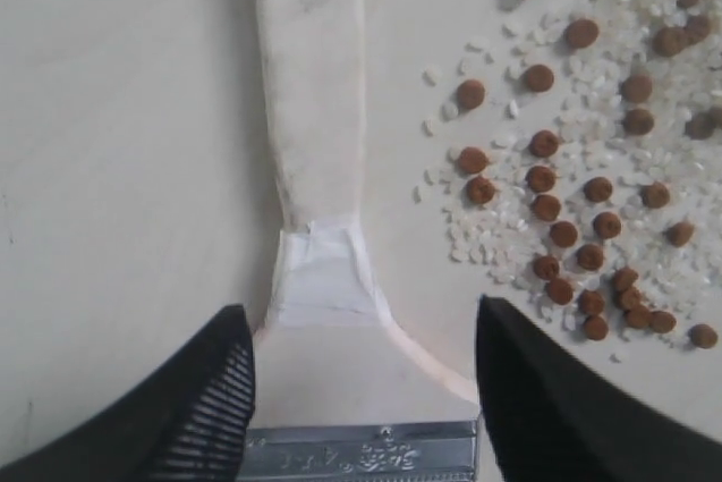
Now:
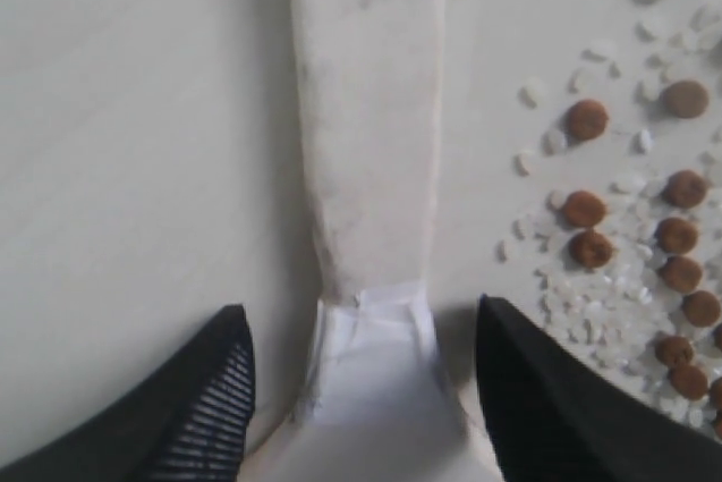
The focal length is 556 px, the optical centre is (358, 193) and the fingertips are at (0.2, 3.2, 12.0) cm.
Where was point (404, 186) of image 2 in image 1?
[339, 141]
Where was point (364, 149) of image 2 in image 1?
[310, 114]
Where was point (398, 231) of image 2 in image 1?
[336, 175]
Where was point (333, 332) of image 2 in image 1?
[292, 252]
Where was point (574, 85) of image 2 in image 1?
[461, 69]
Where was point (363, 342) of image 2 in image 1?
[314, 259]
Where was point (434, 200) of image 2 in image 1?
[362, 150]
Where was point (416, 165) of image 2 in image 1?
[347, 125]
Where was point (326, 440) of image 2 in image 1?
[289, 338]
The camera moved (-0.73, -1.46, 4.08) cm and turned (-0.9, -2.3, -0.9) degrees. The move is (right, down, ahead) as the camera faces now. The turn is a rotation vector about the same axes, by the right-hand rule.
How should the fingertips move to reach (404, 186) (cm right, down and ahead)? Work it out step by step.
Same point in image 1: (339, 141)
Lens distortion: small
With the camera's turn undone = (339, 141) rotated by (0.9, 2.3, 0.9) degrees = (362, 132)
Disparity in y = 132 - 186 = -54 px
Pixels from centre = 132 - 193 = -61 px
Depth = (focal length * move down - pixels from centre * move ahead) / disparity = (556 * (-1.46) - (-61) * 4.08) / (-54) = (-811.76 - (-248.88)) / (-54) = -562.88 / (-54) = 10.4 cm
Right of the camera = (x - centre x) * depth / focal length = (404 - 358) * 10.4 / 556 = 0.9 cm
Down from the camera = (y - centre y) * depth / focal length = (186 - 193) * 10.4 / 556 = -0.1 cm
From the fingertips = (right, down, depth) - fingertips = (0.9, -0.1, 10.4) - (0.2, 3.2, 12.0) = (0.7, -3.3, -1.6) cm
If I closed now, would that point be between the fingertips? no
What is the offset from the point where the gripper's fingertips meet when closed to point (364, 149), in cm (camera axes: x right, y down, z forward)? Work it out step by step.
Same point in image 1: (310, 114)
Lens distortion: small
With the camera's turn undone = (310, 114) rotated by (0.9, 2.3, 0.9) degrees = (334, 105)
Disparity in y = 105 - 149 = -44 px
Pixels from centre = 105 - 193 = -88 px
Depth = (focal length * move down - pixels from centre * move ahead) / disparity = (556 * (-1.46) - (-88) * 4.08) / (-44) = (-811.76 - (-359.04)) / (-44) = -452.72 / (-44) = 10.3 cm
Right of the camera = (x - centre x) * depth / focal length = (364 - 358) * 10.3 / 556 = 0.1 cm
Down from the camera = (y - centre y) * depth / focal length = (149 - 193) * 10.3 / 556 = -0.8 cm
From the fingertips = (right, down, depth) - fingertips = (0.1, -0.8, 10.3) - (0.2, 3.2, 12.0) = (-0.1, -4.0, -1.7) cm
If I closed now, would that point be between the fingertips? no
